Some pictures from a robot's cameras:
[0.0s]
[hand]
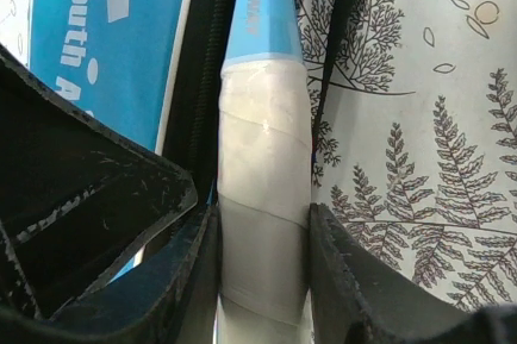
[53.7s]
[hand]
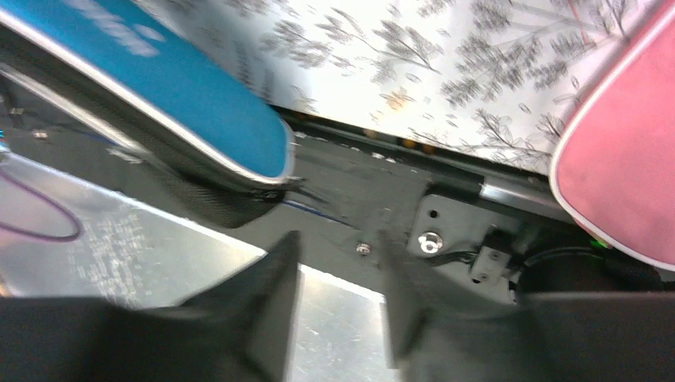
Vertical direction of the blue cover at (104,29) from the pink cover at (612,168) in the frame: up
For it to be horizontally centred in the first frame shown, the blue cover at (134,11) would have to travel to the right.
